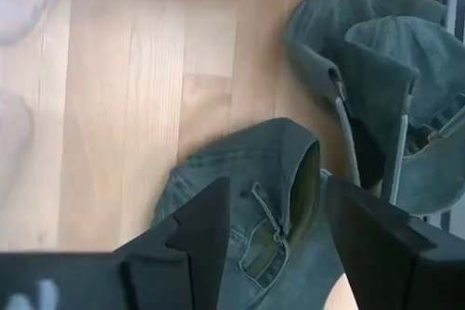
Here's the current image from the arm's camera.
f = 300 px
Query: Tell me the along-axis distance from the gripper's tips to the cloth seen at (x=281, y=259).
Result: Approximately 6.3 inches.
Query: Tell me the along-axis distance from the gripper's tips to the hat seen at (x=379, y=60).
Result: Approximately 6.6 inches.
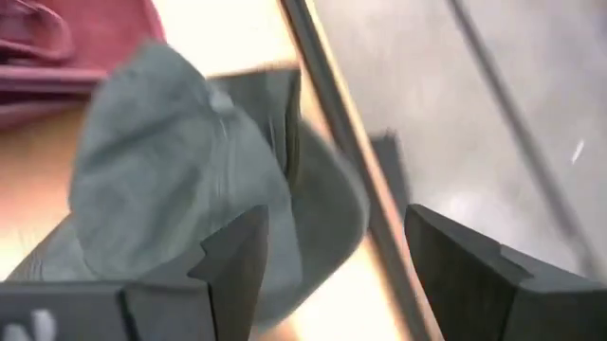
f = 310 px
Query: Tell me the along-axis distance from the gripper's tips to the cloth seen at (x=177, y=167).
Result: Approximately 5.0 inches.
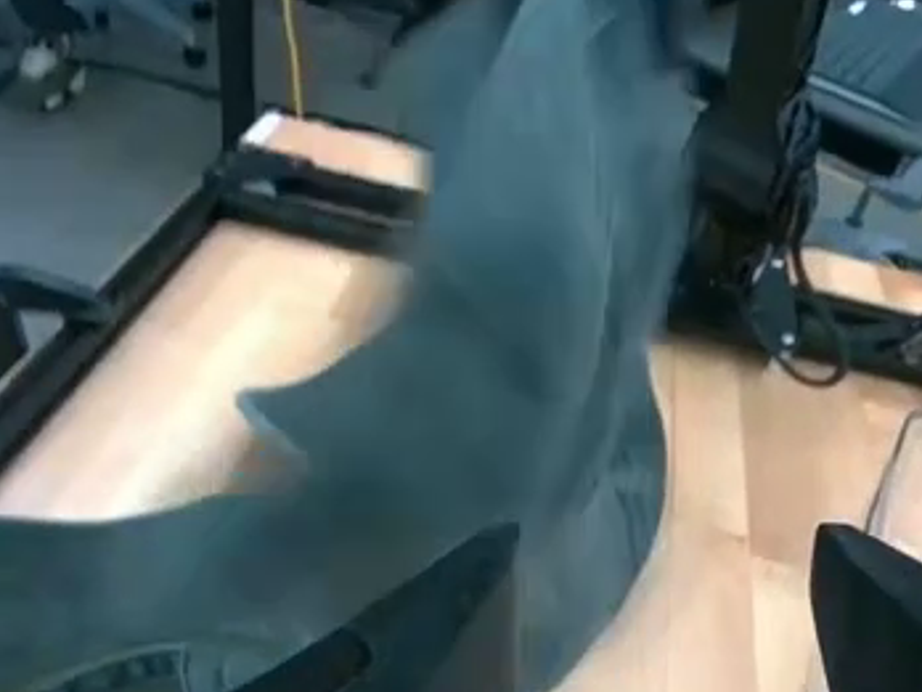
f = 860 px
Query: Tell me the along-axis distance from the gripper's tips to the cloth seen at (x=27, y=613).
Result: Approximately 7.9 inches.
